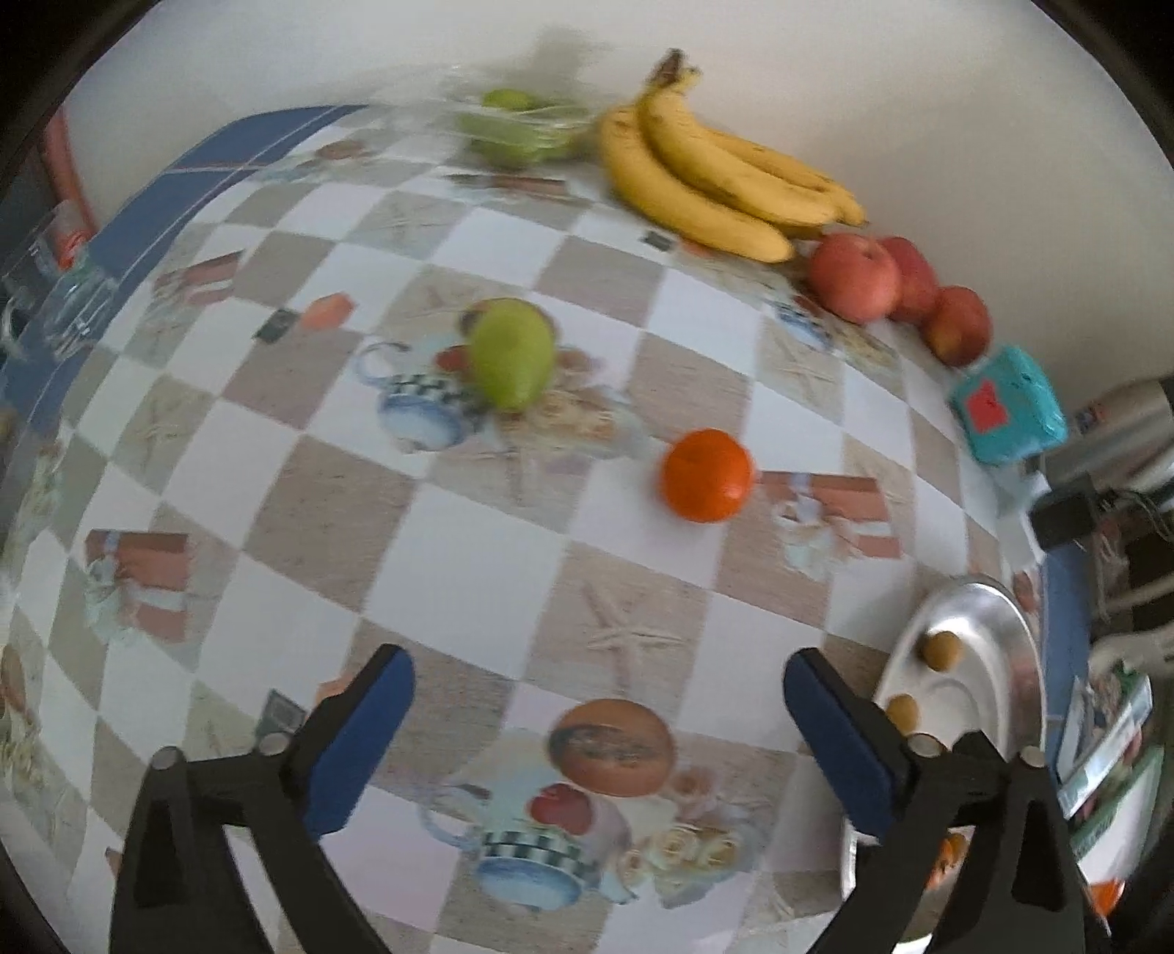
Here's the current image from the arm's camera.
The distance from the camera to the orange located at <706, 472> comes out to 17 cm.
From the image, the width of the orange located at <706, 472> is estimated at 4 cm.
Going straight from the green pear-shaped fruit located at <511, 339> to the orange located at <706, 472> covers 10 cm.
